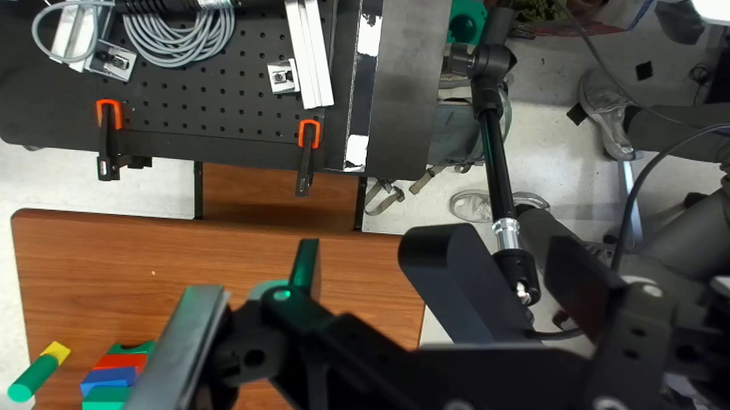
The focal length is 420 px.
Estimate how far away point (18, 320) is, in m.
1.403
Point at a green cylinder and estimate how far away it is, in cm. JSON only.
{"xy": [33, 377], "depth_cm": 54.9}
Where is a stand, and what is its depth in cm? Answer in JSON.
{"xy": [456, 285], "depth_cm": 19.7}
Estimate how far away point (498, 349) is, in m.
0.097
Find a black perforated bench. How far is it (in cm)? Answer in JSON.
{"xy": [228, 102], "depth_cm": 56.8}
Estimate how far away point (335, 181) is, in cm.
127.1
